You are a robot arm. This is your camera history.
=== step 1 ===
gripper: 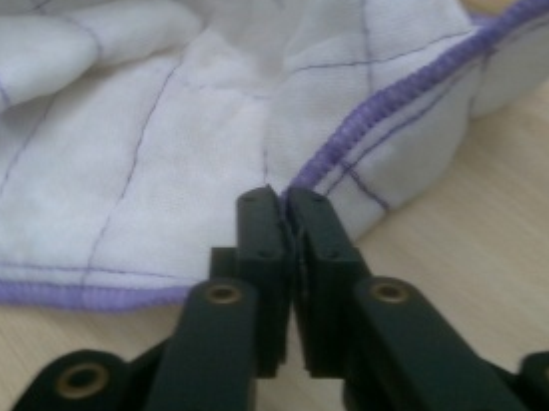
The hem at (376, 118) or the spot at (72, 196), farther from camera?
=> The spot at (72, 196)
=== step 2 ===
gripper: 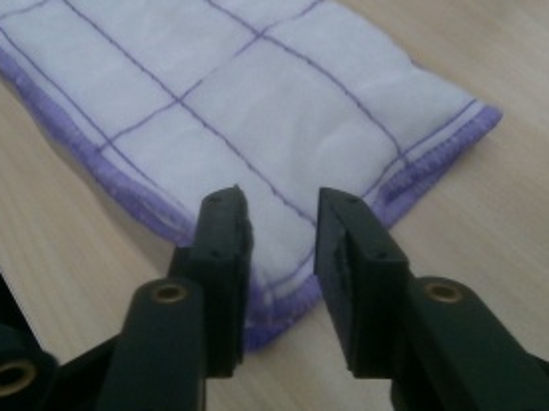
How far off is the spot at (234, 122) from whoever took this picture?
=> 17.6 cm
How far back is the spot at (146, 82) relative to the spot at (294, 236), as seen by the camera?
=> 3.6 cm
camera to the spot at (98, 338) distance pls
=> 13.6 cm
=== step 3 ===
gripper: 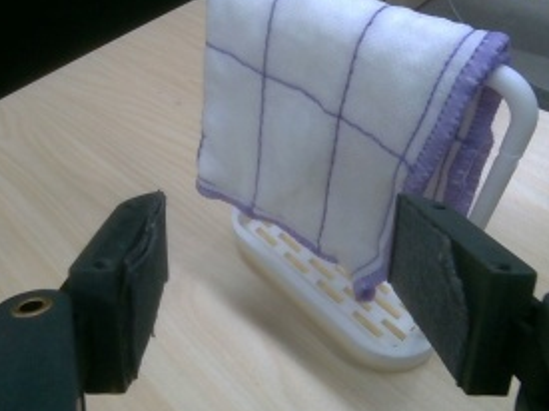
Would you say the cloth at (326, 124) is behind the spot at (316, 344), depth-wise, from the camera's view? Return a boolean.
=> False
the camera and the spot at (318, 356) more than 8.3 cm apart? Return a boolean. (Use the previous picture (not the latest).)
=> True
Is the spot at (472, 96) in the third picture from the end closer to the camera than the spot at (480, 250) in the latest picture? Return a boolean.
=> False
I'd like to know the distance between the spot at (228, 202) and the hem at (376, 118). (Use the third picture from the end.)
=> 4.7 cm
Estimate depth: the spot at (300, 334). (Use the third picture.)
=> 29.1 cm
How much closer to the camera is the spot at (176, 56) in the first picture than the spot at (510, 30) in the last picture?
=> 152.4 cm
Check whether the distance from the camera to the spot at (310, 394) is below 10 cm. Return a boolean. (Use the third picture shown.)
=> False
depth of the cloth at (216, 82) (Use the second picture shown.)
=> 18.5 cm
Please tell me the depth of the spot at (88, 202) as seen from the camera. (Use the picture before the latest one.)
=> 15.8 cm
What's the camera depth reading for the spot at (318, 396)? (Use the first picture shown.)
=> 11.5 cm
